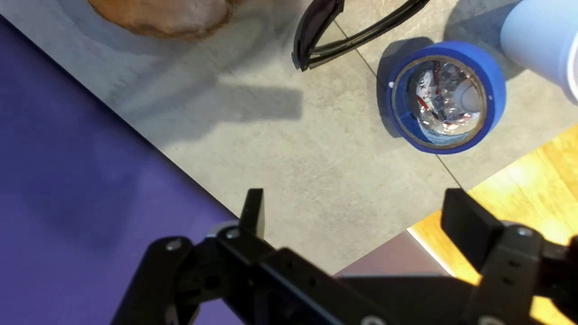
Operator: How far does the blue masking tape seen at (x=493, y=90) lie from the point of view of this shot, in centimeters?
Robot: around 24 cm
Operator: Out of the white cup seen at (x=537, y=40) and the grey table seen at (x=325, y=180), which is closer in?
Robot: the white cup
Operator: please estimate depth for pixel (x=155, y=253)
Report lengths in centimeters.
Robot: around 10 cm
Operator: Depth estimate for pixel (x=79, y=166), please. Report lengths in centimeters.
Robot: around 31 cm
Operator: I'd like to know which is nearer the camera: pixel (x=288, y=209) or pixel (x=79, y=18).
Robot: pixel (x=79, y=18)
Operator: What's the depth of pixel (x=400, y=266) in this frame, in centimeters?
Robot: around 95 cm
